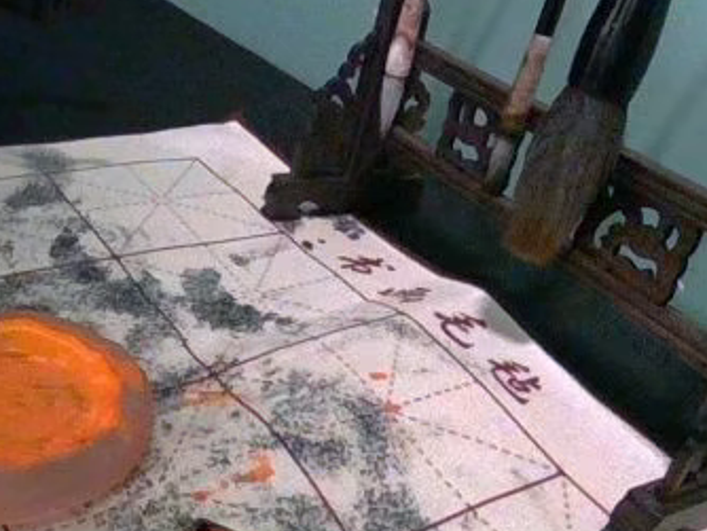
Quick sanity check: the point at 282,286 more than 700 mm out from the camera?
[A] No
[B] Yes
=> [A]
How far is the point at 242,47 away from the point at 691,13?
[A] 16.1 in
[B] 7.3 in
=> [A]
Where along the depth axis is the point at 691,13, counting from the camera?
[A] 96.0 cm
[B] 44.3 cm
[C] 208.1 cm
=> [B]
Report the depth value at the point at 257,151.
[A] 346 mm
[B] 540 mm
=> [B]
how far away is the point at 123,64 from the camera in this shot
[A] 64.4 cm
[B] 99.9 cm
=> [A]
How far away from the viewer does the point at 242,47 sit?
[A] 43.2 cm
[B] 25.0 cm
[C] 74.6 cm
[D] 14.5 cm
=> [C]
